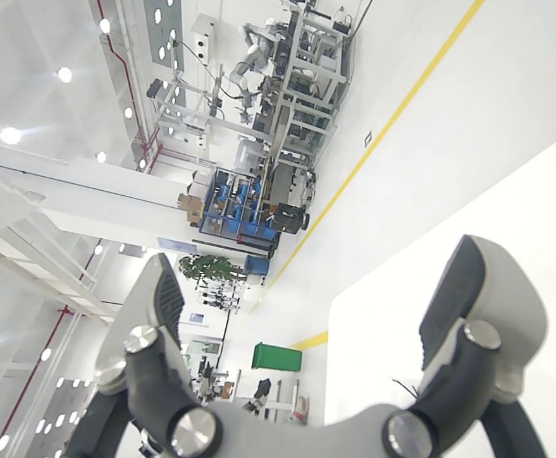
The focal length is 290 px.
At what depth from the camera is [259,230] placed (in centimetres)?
578.7

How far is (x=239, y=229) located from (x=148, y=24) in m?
4.742

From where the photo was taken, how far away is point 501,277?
0.254 feet

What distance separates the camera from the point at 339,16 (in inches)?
180.41

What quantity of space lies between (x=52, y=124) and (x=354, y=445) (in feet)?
23.792

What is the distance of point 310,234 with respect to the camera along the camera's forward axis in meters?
3.813

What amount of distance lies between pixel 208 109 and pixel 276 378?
14.155ft

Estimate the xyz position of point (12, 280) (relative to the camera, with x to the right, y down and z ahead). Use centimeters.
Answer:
(-492.2, 97.9, 581.4)

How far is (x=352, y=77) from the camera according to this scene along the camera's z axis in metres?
3.614

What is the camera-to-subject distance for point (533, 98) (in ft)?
3.441

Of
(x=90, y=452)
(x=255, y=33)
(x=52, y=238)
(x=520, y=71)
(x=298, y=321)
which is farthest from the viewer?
(x=52, y=238)

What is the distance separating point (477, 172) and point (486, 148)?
0.375ft

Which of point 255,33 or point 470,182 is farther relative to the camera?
point 255,33

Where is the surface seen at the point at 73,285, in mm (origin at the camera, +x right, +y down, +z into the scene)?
(-4298, 1231, 6452)

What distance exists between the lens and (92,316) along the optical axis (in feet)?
23.433

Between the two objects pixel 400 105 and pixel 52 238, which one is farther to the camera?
pixel 52 238

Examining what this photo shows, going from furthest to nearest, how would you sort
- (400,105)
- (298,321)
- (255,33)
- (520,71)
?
(255,33), (298,321), (400,105), (520,71)

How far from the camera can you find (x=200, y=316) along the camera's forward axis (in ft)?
23.300

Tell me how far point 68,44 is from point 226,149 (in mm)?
3097

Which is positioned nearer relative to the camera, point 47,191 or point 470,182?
point 470,182

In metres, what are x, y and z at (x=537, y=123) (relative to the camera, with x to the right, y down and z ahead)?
(1.010, -0.408, 1.006)

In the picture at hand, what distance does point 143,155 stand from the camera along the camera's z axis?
7.346 metres

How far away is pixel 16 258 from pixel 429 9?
725.0cm
